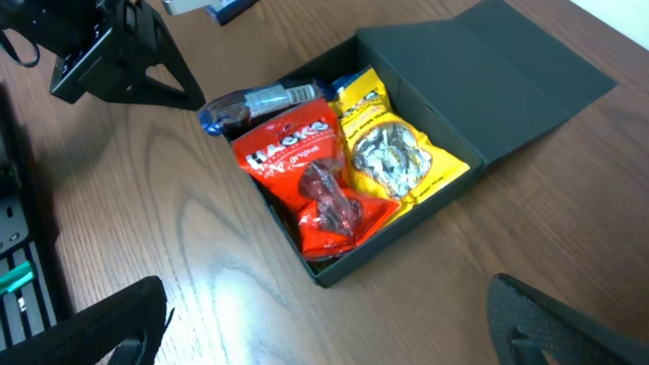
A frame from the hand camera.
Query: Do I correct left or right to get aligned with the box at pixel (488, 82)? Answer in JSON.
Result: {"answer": "right"}
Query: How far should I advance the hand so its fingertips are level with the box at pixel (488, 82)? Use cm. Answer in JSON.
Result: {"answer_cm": 32}
